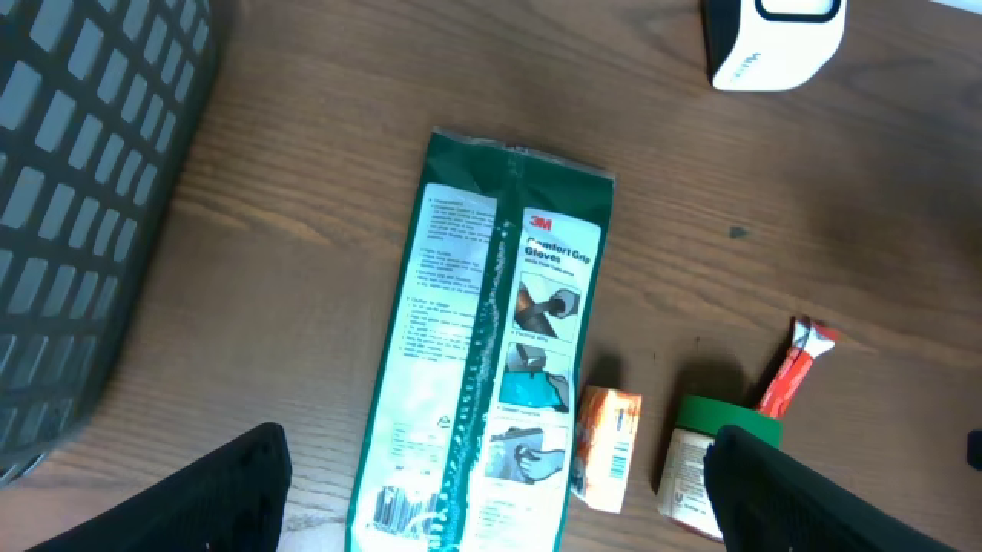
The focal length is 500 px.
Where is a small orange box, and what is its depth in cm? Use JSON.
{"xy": [609, 446], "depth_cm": 31.8}
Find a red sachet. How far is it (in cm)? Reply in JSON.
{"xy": [797, 368], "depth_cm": 37.9}
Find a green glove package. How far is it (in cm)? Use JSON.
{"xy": [491, 345], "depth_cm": 32.1}
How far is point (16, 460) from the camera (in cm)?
24.8
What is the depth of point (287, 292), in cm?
35.7
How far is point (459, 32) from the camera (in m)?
0.407
